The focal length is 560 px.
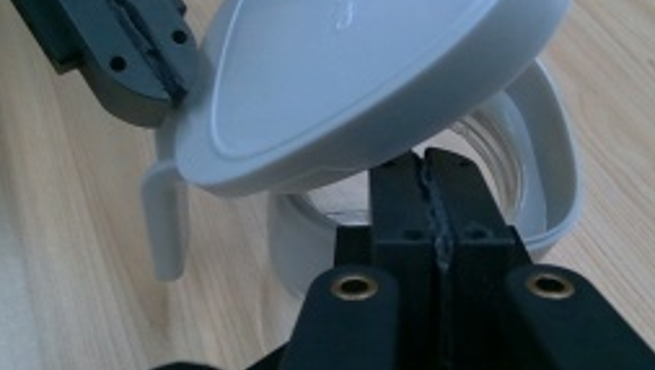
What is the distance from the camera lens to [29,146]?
25.0 centimetres

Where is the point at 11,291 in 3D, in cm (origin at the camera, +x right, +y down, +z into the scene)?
(-11.4, 3.8, 21.5)

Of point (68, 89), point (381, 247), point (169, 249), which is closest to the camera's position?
point (381, 247)

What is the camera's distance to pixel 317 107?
0.276ft

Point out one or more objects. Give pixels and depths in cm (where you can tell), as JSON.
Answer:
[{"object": "small white handle", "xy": [164, 221], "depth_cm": 16.3}, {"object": "raised lid", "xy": [381, 1]}]

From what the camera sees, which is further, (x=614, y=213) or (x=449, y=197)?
(x=614, y=213)

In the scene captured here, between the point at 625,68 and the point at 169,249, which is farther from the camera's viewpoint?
the point at 625,68

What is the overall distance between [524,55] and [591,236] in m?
0.200

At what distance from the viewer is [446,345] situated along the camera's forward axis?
7.9 centimetres

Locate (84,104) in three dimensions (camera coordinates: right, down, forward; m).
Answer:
(-0.110, -0.037, 0.264)

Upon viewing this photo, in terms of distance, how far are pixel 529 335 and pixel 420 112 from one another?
3.2 centimetres

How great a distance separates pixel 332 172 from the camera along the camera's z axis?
0.285 ft

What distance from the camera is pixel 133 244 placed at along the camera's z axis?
0.229 meters

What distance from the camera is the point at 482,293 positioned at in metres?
0.078

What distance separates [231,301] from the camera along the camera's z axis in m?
0.218

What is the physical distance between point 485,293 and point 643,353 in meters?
0.023

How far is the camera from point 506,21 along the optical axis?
0.231 feet

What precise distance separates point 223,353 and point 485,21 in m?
0.169
